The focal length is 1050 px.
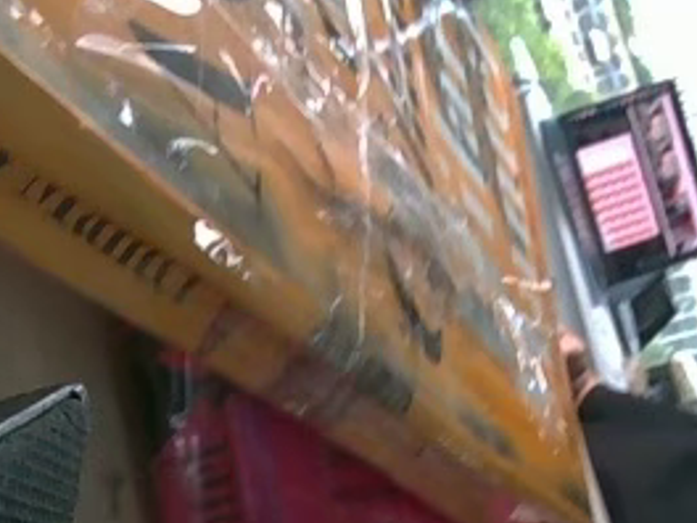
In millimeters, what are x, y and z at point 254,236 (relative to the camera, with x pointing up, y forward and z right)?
(3, 139, -12)

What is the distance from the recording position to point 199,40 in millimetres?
144

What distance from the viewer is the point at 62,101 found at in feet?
0.354

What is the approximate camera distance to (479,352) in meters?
0.225

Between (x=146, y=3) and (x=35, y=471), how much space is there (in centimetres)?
6.8

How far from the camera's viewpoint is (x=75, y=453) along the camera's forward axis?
9.9cm

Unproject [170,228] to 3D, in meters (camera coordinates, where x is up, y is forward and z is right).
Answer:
(0.004, 0.125, -0.021)

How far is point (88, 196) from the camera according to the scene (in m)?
0.118

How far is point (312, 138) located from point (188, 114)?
0.040m

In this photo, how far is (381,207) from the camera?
0.193 meters

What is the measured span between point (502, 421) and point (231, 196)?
113mm

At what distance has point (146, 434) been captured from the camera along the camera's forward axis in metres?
0.184

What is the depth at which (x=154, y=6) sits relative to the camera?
0.443 feet

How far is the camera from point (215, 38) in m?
0.149

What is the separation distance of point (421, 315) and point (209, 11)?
0.070m

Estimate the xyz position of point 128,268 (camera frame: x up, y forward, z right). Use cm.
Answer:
(-0.1, 12.9, -2.7)
